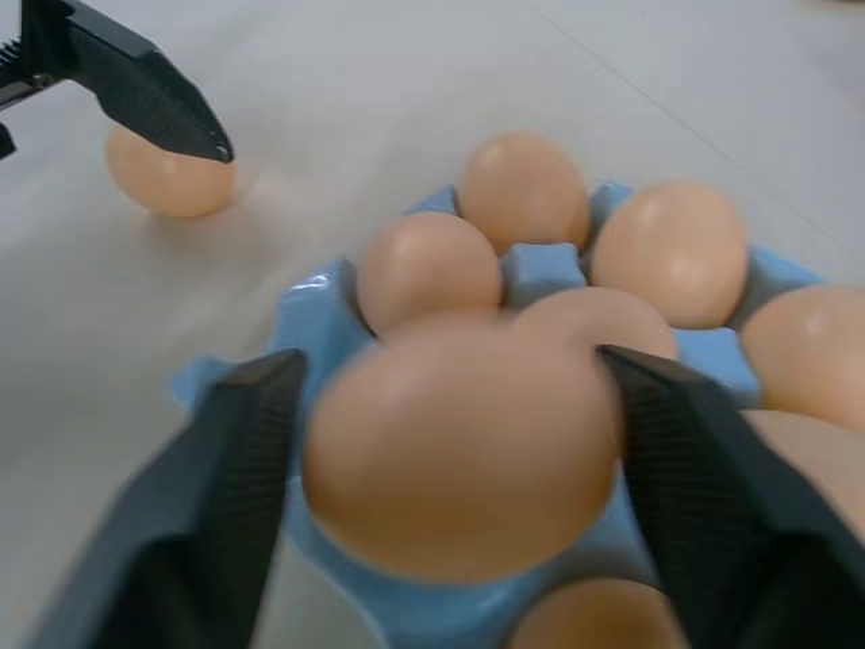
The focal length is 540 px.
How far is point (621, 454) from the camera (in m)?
0.086
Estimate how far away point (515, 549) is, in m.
0.076
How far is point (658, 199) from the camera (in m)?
0.158
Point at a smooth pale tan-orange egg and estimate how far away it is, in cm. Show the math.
Position in the image: (671, 249)
Edges: (613, 215), (743, 283)
Span in pixels = sqrt((743 - 613)^2 + (283 - 215)^2) = 147 px
Actual span ≈ 4.3 cm
Depth = focal length * actual span / span in pixels = 540 * 4.3 / 147 = 15.8 cm
